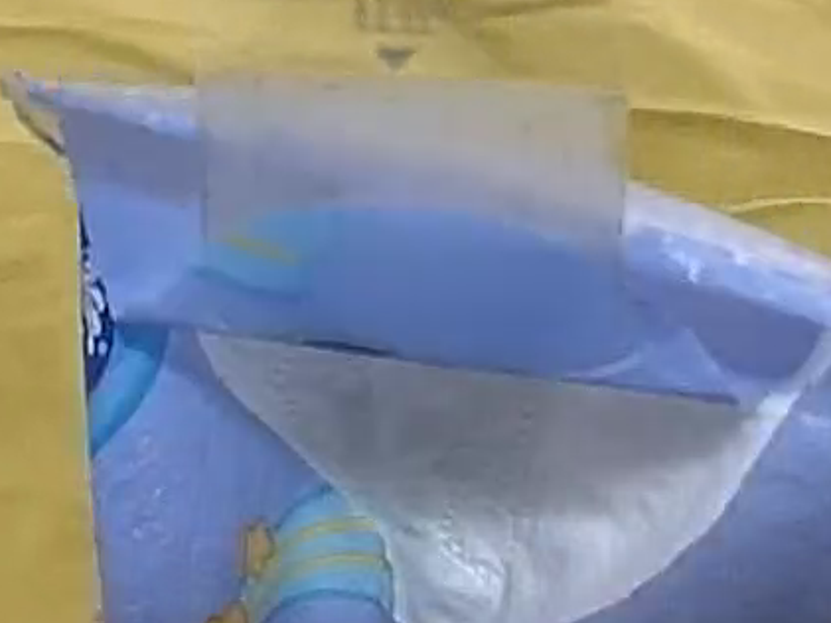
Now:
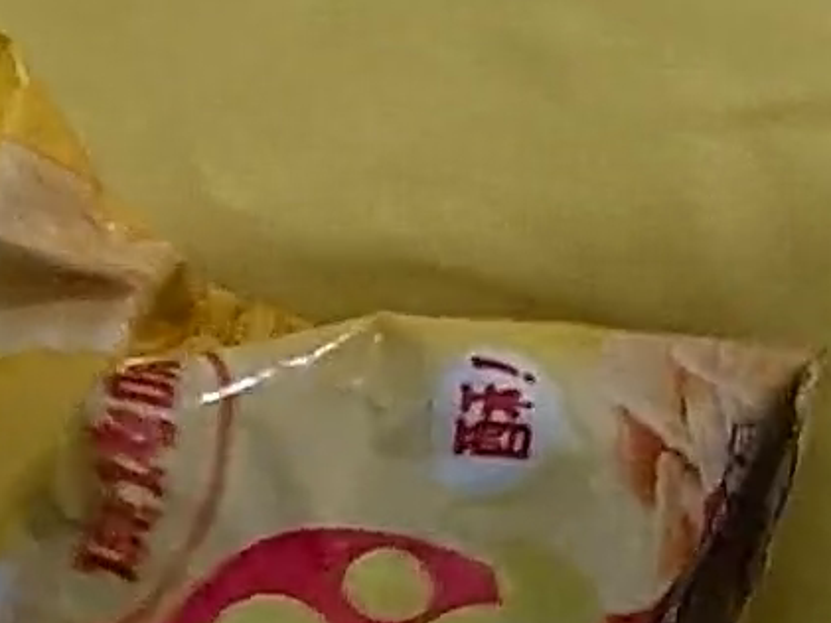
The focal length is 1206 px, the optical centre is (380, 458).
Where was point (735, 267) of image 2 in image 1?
hidden
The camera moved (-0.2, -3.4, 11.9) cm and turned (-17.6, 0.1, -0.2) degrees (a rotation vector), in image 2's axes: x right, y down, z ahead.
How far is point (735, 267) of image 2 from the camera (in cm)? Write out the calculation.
Match in image 1: hidden, so can't triangulate
Depth: about 9.6 cm
